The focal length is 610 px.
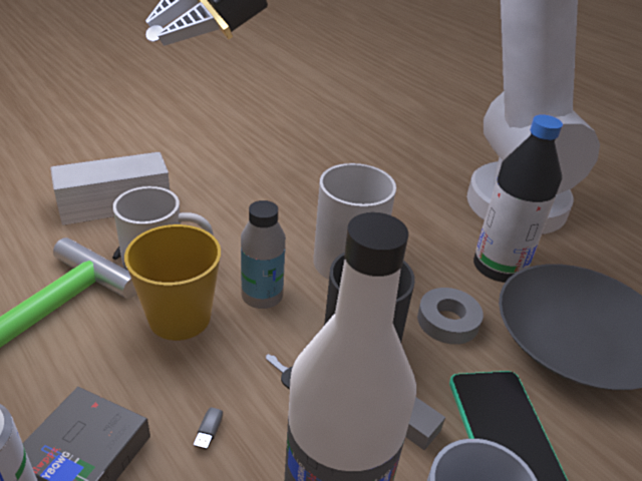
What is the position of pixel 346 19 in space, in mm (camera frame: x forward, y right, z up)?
(1427, 60, 514)

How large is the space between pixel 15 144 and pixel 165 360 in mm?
487

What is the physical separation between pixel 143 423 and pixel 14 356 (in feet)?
0.57

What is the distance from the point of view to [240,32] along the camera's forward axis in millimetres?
1315

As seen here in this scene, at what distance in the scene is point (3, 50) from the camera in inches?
45.50

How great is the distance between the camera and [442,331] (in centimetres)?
64.4

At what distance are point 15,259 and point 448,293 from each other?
49.6 cm

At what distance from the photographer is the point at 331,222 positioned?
2.196 ft

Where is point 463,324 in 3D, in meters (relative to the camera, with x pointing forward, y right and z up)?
(0.650, 0.151, -0.089)

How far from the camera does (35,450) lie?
1.614 feet

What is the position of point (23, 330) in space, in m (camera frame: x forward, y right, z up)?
(0.614, -0.297, -0.090)

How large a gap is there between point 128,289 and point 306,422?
1.215ft

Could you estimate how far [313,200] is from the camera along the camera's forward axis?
2.762 ft

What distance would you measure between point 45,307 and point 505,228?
1.640 feet

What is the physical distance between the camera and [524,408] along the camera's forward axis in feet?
1.91

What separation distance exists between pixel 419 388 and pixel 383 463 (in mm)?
242

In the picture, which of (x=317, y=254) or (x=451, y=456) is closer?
(x=451, y=456)

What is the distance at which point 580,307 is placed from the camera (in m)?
0.70

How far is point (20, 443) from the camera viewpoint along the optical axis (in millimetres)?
408
